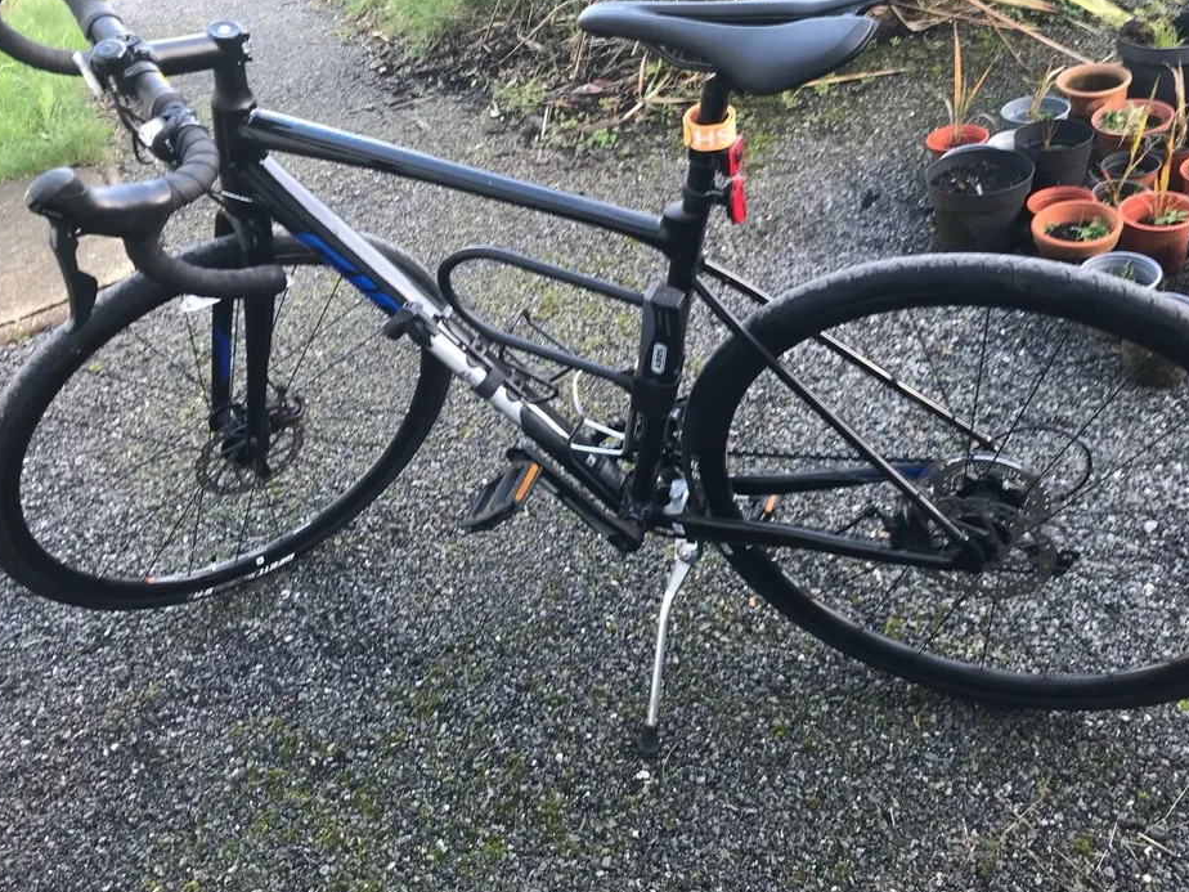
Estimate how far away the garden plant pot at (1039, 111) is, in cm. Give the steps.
Endpoints: (999, 116), (1068, 103)
Physical span ≈ 23.1 cm
Span in the image = √((1068 − 999)² + (116 − 103)²) = 70 px
Focal length ≈ 1020 px
Depth = focal length × physical span ÷ span in the image = 1020 × 23.1 ÷ 70 = 336.6 cm
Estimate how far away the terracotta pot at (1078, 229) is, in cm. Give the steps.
Endpoints: (1030, 231), (1122, 231)
Physical span ≈ 24.5 cm
Span in the image = 1122 − 1030 = 92 px
Depth = focal length × physical span ÷ span in the image = 1020 × 24.5 ÷ 92 = 271.6 cm
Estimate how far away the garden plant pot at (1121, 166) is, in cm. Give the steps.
Endpoints: (1097, 165), (1161, 165)
Physical span ≈ 19.4 cm
Span in the image = 1161 − 1097 = 64 px
Depth = focal length × physical span ÷ span in the image = 1020 × 19.4 ÷ 64 = 309.2 cm
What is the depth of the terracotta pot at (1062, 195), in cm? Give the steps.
Endpoints: (1025, 207), (1089, 189)
Physical span ≈ 18.8 cm
Span in the image = √((1089 − 1025)² + (207 − 189)²) = 66 px
Depth = focal length × physical span ÷ span in the image = 1020 × 18.8 ÷ 66 = 290.5 cm
